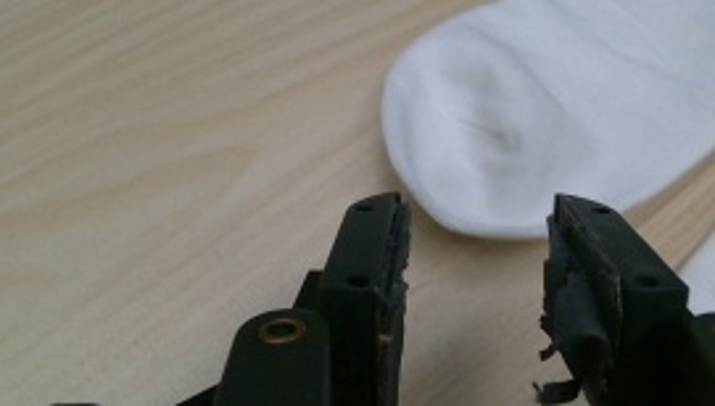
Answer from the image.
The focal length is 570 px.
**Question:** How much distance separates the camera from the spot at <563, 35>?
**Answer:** Around 18.0 cm

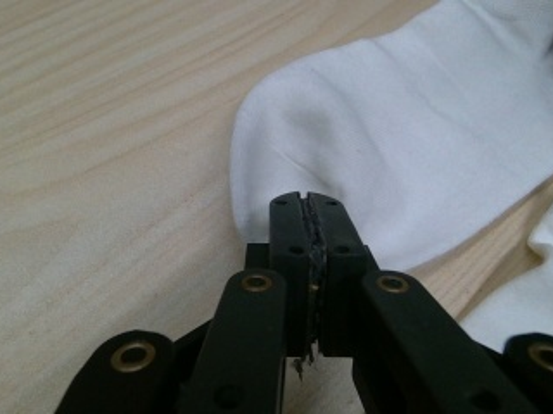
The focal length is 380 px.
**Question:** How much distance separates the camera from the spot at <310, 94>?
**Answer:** Around 10.9 cm

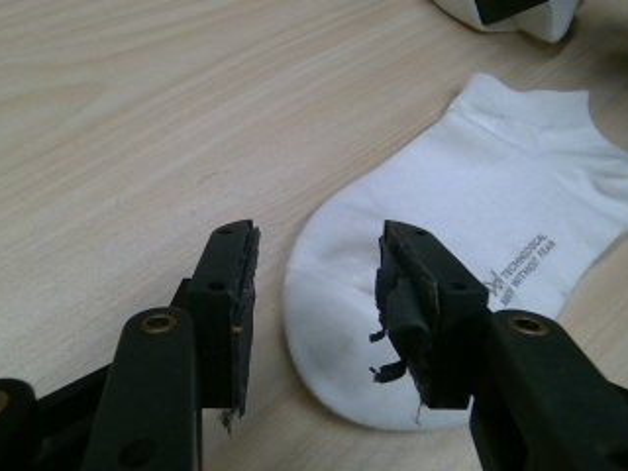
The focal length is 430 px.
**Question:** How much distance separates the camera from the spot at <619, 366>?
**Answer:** Around 15.0 cm

